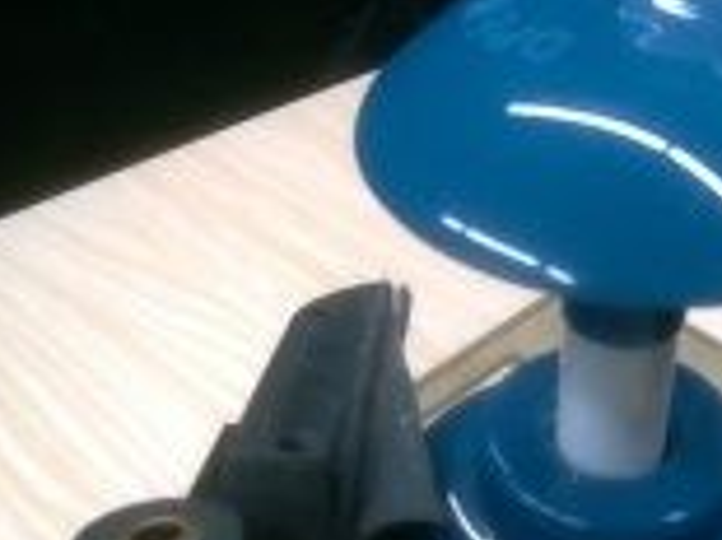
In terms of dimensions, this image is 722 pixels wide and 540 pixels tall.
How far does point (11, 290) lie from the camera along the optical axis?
487 mm

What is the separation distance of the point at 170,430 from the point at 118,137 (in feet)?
2.956

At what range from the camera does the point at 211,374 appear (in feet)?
1.406

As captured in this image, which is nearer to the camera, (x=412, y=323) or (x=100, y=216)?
(x=412, y=323)

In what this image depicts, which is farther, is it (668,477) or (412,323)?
(412,323)

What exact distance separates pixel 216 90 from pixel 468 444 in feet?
4.227

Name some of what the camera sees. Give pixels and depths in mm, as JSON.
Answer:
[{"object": "pump bottle", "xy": [617, 505], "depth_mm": 74}]

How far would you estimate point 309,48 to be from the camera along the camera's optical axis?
4.731 ft

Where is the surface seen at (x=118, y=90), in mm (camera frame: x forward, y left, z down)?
(1222, 276, -208)

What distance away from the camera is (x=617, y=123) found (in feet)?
0.204

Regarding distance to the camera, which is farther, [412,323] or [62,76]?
[62,76]

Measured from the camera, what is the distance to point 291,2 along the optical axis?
1.372m

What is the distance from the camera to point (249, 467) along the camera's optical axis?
72mm

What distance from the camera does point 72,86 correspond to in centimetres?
116.6

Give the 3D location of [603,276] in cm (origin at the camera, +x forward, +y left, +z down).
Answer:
(6.0, -1.5, 0.0)

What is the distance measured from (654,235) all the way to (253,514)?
0.034 meters

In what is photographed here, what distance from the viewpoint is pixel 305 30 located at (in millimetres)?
1415

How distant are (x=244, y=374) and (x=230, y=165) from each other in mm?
175
